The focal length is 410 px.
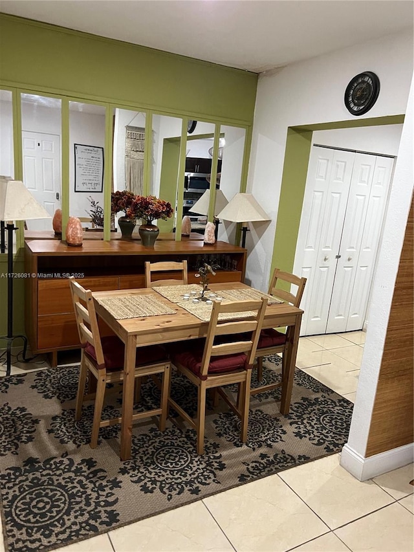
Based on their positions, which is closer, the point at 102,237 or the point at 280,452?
the point at 280,452

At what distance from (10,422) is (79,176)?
207 cm

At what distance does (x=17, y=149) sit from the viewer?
334 centimetres

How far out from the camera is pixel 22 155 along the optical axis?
11.0 ft

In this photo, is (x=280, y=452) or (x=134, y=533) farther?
(x=280, y=452)

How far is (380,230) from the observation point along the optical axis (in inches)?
188

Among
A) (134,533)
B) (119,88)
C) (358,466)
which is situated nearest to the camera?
(134,533)

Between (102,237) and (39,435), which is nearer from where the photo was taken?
(39,435)

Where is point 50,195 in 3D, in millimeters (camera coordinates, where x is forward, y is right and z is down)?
(3543, -1361, -701)

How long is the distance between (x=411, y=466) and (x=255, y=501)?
109 centimetres

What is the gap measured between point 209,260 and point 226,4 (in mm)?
2272

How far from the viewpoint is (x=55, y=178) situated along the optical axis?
11.6 feet

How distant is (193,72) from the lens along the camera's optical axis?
3.91 m

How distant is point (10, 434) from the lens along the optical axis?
254 centimetres

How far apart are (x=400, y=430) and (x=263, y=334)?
41.9 inches

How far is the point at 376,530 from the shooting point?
207cm

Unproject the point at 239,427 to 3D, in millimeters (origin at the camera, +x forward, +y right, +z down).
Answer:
(2771, 222, 1027)

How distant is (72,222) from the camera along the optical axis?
3426 millimetres

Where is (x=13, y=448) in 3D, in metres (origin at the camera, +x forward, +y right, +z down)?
(2.43, -1.15, 1.02)

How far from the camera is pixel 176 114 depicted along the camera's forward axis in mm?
3943

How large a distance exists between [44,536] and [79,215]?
2572mm

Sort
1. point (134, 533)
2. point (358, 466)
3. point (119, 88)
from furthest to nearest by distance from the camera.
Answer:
point (119, 88)
point (358, 466)
point (134, 533)

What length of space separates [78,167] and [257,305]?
2.17 metres
